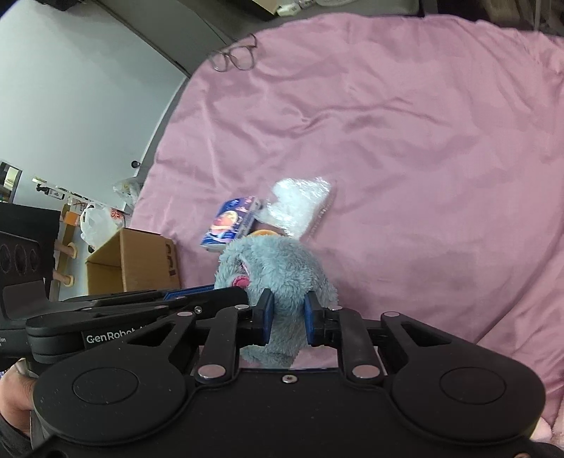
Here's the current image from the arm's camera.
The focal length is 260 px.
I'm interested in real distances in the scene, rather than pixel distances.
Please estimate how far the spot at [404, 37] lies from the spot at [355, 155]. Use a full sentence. In the real scene, the spot at [404, 37] and the spot at [355, 155] are separated by 20.3 centimetres, point to point.
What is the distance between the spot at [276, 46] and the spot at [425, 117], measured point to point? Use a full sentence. A string stretched from the spot at [276, 46] to the spot at [425, 117] would measure 29.2 centimetres.
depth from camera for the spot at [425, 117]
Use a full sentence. Along the camera's viewing axis, the spot at [425, 117] is 23.5 centimetres out.
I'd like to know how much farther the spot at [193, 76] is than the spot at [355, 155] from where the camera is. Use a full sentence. The camera's distance to the spot at [193, 76] is greater than its distance to the spot at [355, 155] by 22.7 centimetres.
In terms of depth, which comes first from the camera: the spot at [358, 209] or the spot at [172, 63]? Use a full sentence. In the depth comparison of the spot at [358, 209] and the spot at [172, 63], the closer one is the spot at [358, 209].
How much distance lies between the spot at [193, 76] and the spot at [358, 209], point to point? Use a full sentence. The segment joining the spot at [193, 76] and the spot at [358, 209] has a length of 50.3 centimetres.
